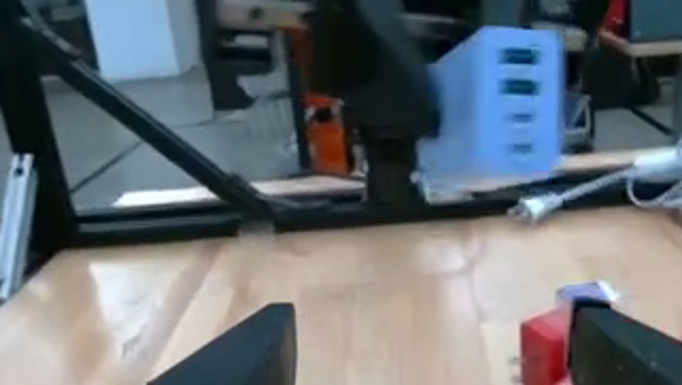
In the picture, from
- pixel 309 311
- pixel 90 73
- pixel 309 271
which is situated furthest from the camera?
pixel 90 73

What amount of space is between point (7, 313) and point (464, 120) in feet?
1.736

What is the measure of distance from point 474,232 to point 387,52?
43.0cm

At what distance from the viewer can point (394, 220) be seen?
70.5 centimetres

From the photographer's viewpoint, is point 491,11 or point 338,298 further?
point 338,298

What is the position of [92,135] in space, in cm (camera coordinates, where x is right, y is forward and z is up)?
(-130.1, 364.6, 29.8)

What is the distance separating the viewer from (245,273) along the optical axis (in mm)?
632

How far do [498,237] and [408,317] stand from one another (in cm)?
16.5

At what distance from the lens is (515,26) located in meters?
0.279

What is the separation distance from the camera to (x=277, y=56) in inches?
11.94

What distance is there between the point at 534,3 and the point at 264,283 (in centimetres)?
38.1

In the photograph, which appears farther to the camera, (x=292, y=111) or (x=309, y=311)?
(x=292, y=111)

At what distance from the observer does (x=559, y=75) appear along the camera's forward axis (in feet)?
0.666

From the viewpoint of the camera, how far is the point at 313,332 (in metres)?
0.513

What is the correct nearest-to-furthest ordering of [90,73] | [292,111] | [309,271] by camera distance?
1. [309,271]
2. [90,73]
3. [292,111]

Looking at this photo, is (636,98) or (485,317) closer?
(485,317)

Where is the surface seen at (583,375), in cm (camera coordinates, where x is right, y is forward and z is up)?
(3.5, 9.7, -2.6)

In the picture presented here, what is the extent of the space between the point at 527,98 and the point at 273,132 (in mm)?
2748

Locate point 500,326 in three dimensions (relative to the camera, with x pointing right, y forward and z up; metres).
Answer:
(0.116, 0.491, -0.097)

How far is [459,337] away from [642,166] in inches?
12.09

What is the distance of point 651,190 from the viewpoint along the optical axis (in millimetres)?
666

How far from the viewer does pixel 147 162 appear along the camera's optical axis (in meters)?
3.529

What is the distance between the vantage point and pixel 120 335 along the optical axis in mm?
543
